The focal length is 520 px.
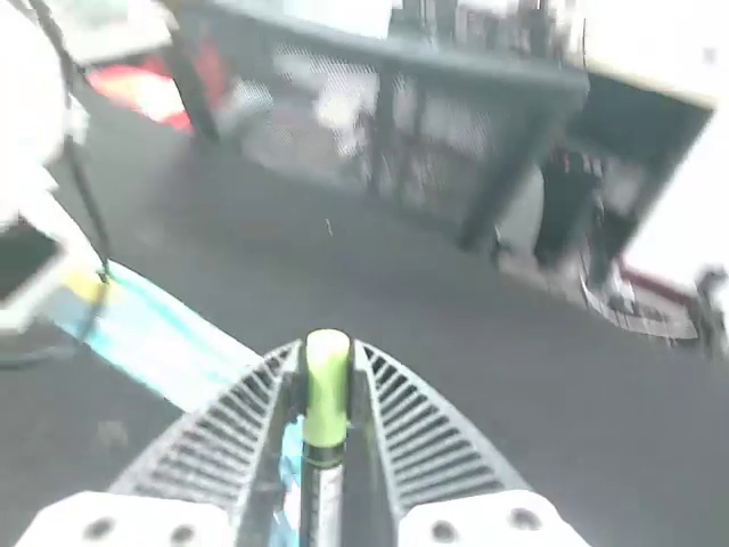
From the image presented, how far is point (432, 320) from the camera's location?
1.499 feet

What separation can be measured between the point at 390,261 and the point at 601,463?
24.6cm

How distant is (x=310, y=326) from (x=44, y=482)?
8.26 inches

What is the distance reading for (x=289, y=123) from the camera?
611 millimetres

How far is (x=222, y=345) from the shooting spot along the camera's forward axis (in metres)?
0.41

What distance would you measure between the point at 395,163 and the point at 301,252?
168 millimetres

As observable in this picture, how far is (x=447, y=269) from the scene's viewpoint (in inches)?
20.04

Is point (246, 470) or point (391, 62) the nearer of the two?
point (246, 470)

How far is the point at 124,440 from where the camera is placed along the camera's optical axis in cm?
34.2

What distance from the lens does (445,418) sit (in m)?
0.10

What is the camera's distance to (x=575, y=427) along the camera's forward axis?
1.298ft

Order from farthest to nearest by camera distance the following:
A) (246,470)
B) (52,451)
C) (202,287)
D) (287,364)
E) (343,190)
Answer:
(343,190)
(202,287)
(52,451)
(287,364)
(246,470)

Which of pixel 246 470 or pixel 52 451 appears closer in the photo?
pixel 246 470

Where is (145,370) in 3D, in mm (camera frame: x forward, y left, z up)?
(382, 157, -76)

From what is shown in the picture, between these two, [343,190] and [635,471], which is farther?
[343,190]

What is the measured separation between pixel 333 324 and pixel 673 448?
280mm

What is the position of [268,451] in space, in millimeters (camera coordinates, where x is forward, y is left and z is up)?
(95, 16, -34)

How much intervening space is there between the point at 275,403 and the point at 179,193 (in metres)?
0.49

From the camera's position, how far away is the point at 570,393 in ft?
1.37

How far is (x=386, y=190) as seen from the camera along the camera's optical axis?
61.4cm

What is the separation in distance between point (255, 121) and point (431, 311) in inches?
13.16

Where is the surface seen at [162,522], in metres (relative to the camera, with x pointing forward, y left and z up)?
(0.072, 0.027, -0.035)

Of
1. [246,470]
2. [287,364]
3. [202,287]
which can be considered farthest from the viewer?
[202,287]
